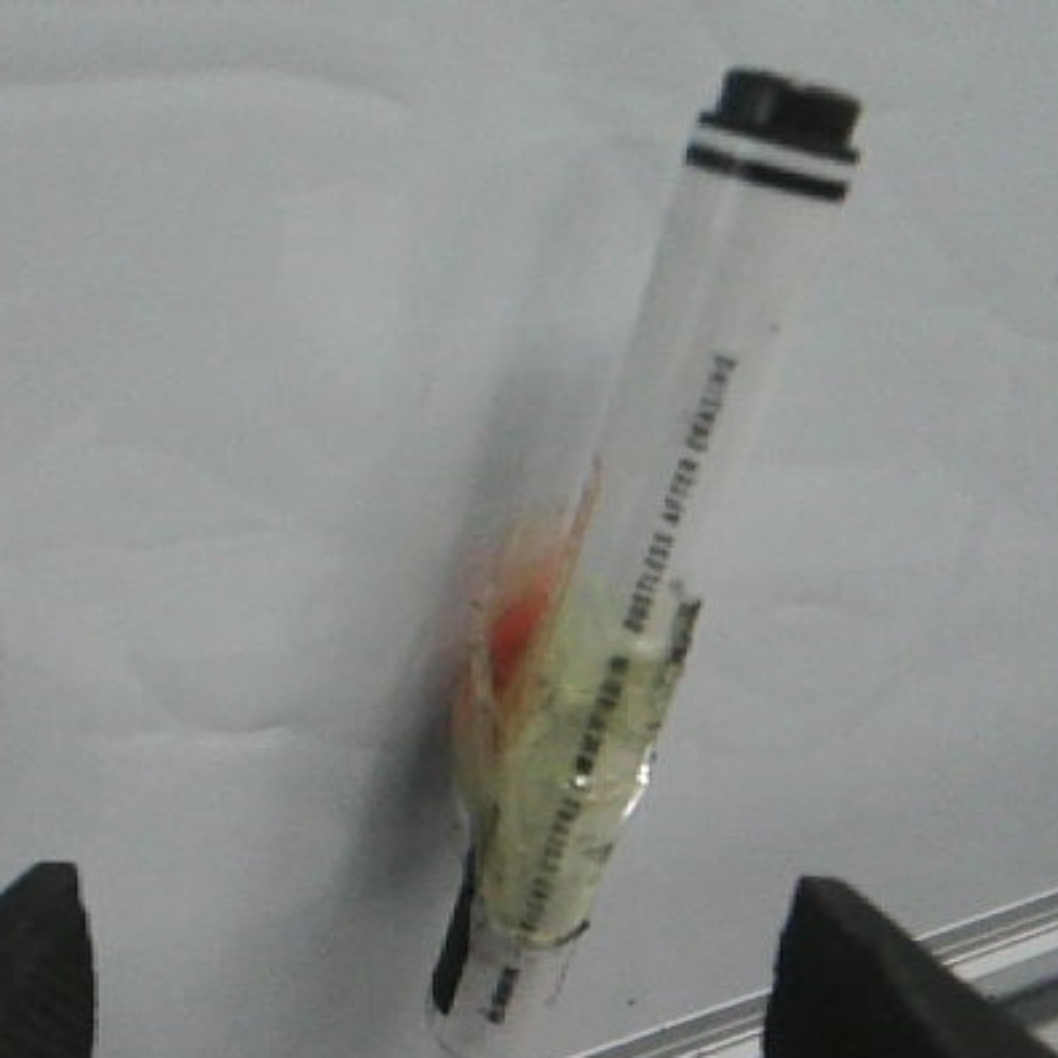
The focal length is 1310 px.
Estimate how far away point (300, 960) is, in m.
0.155
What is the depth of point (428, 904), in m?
0.165
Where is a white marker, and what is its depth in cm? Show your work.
Position in the image: (586, 621)
Endpoints: (493, 593), (683, 657)
Apparent size = √((683 − 493)² + (657 − 593)²) = 200 px
True size ≈ 2.2 cm
Distance = focal length × true size / apparent size = 1310 × 2.2 / 200 = 14.4 cm
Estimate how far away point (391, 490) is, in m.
0.129
